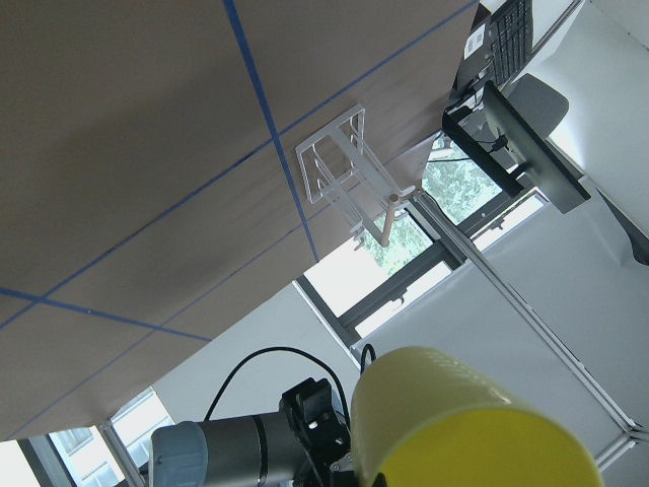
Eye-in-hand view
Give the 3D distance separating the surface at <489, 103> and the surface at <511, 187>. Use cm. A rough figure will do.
Close to 25 cm.
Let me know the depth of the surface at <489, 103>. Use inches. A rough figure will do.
42 in, roughly.
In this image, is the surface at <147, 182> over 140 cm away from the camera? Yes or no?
No.
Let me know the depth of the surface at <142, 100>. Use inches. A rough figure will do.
Looks like 19 in.
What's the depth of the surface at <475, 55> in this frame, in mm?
Depth: 1014 mm.
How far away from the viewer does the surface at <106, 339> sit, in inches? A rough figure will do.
I'd estimate 35 in.
